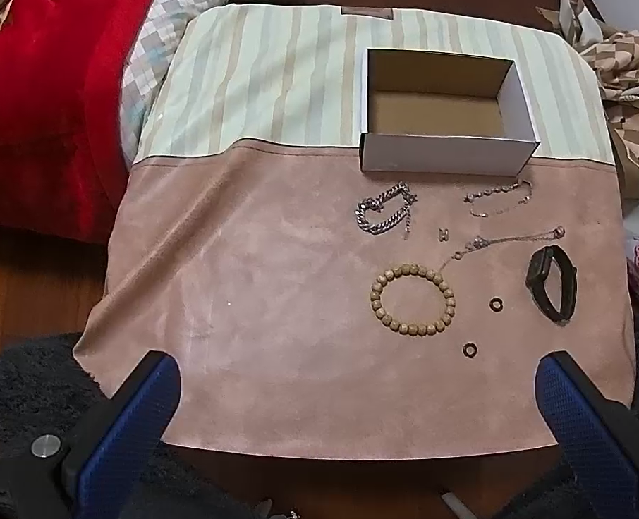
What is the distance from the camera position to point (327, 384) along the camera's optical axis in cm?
38.6

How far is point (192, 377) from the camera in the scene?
0.392 metres

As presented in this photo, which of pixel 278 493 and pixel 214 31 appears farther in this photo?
pixel 278 493

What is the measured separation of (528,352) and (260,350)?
25.9 cm

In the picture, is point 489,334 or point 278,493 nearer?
point 489,334

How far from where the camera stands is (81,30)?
0.488 metres

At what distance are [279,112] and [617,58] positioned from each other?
74.3 centimetres

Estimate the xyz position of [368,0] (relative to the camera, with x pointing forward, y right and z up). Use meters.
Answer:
(1.186, 0.143, 0.816)

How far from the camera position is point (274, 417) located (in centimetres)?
37.8

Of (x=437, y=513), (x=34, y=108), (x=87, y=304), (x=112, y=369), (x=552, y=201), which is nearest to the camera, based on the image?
(x=112, y=369)

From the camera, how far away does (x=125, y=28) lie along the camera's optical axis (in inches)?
19.29

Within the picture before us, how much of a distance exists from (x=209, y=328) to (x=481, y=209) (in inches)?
11.98

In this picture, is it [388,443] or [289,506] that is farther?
[289,506]

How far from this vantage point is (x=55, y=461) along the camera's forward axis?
68 millimetres

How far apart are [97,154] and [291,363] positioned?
1.236 feet

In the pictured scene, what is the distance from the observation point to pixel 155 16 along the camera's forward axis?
20.52 inches

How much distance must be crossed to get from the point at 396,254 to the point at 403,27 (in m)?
0.333

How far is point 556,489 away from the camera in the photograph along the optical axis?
12.60 inches

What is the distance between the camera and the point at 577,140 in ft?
1.508

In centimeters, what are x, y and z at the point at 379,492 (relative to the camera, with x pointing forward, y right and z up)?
(75.0, 10.6, -45.5)

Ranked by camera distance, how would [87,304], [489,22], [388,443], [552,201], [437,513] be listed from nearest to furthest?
[388,443]
[552,201]
[489,22]
[437,513]
[87,304]

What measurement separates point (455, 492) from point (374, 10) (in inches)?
34.02

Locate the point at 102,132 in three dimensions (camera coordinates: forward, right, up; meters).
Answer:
(0.493, -0.284, 0.157)
